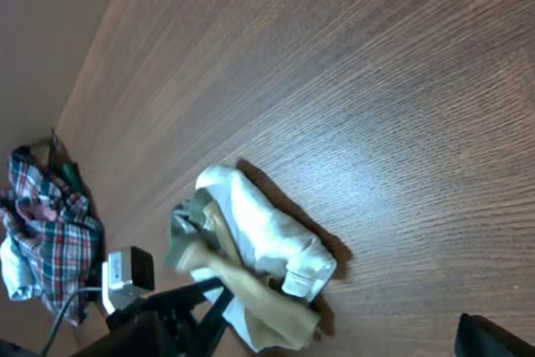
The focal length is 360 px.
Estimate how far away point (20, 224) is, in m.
0.607
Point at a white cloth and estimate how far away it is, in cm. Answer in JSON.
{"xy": [17, 275], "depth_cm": 61.9}
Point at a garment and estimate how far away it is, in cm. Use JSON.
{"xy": [41, 210], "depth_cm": 60.3}
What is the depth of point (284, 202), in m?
0.293
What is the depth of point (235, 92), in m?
0.305
